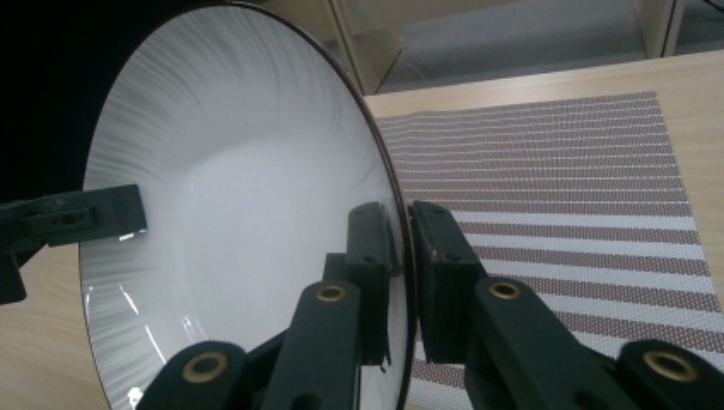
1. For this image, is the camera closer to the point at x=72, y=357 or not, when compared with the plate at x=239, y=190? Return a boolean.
False
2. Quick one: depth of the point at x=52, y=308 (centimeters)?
39 cm
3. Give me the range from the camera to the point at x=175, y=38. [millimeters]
138 mm
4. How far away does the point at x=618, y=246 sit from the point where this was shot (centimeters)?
24 cm
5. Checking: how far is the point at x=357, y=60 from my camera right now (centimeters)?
178 cm
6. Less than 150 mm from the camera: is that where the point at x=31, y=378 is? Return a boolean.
False
